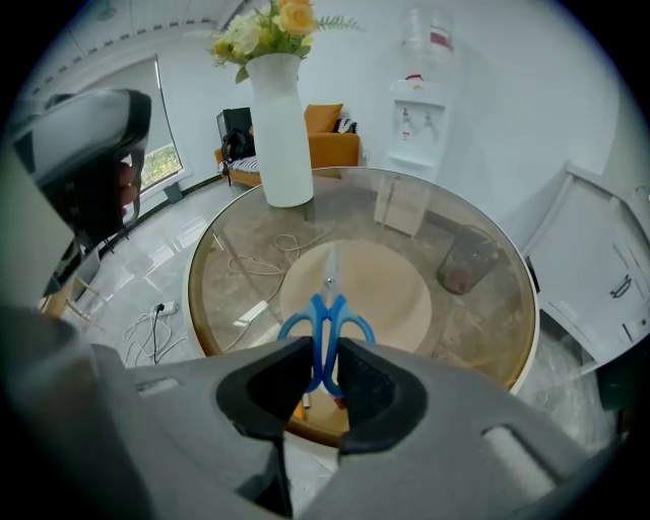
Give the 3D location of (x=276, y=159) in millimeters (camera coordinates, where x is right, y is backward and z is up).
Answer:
(-78, -209, 158)

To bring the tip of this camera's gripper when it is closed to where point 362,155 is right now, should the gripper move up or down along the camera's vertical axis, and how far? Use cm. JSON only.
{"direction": "up", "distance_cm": 92.4}

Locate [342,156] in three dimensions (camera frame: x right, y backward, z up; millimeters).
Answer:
(125, -1029, 787)

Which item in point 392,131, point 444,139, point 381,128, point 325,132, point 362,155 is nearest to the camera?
point 444,139

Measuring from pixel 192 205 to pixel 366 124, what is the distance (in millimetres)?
2190

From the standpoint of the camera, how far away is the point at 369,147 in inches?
40.51

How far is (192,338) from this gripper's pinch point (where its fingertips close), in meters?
0.13

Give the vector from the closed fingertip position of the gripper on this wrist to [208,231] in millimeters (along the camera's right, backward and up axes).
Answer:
(-202, -124, 105)

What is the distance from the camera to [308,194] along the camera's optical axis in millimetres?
270

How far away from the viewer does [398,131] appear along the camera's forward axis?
60.6cm

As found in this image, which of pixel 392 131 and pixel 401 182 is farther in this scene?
pixel 392 131

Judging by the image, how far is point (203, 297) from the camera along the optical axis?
0.16 meters

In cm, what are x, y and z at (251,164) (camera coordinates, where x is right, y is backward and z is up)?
(-63.8, -110.3, 82.3)

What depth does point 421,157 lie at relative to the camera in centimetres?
61.2

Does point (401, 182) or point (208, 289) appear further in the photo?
point (401, 182)

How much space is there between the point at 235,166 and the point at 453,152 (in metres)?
1.81

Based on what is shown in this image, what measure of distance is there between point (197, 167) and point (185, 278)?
3139 millimetres

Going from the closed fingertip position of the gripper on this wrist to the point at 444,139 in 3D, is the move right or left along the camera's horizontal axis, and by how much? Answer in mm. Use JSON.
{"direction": "right", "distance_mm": 555}

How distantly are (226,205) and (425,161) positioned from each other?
2.839 feet

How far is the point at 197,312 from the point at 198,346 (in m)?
0.04

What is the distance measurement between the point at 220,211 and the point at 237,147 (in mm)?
1619

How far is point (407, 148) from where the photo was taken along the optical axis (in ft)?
2.08

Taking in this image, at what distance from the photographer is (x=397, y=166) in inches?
27.90

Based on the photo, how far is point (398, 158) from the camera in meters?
0.68

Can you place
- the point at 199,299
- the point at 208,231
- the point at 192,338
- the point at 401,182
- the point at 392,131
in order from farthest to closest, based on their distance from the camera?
the point at 392,131 → the point at 401,182 → the point at 208,231 → the point at 199,299 → the point at 192,338

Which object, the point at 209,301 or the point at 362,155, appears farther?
the point at 362,155

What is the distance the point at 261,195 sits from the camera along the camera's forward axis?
34.2 cm
